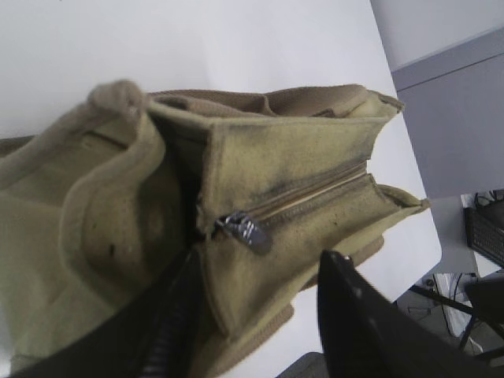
[request] how far ahead along the gripper direction is the bag seen at (253, 179)
Reply in plain English.
[reply] 28 millimeters or so.
[request] To have my jaws aim straight at the bag seen at (253, 179), which way in my camera view: up or down? Reply in plain English.
[reply] Move up in the image.
[request] Which direction and how far sideways to align the fingertips with the bag seen at (253, 179)? Reply in plain English.
[reply] 2 millimeters left, more or less.
